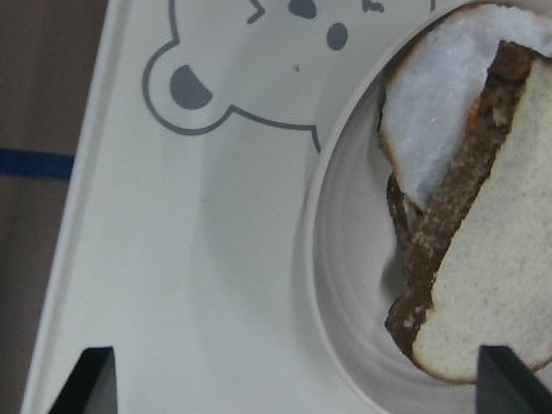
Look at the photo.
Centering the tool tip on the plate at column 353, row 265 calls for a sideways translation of 34 mm right.
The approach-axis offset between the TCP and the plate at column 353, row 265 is 97 mm.
